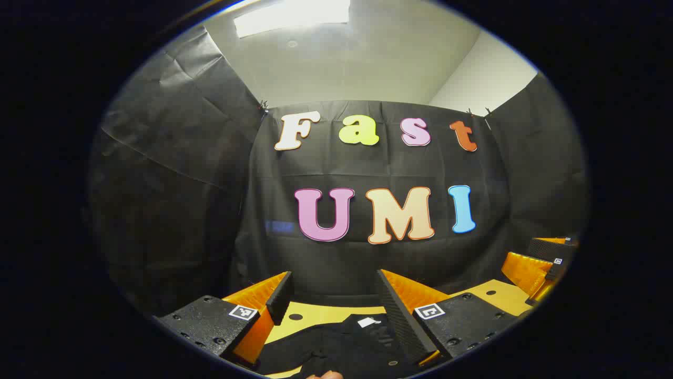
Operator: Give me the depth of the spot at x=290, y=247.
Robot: approximately 77.8 centimetres
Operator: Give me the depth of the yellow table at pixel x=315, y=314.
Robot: approximately 48.1 centimetres
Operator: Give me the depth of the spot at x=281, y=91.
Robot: approximately 198.4 centimetres
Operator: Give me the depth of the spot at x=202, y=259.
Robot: approximately 46.3 centimetres
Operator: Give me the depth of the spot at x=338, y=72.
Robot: approximately 159.5 centimetres
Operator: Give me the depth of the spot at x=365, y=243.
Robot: approximately 72.3 centimetres
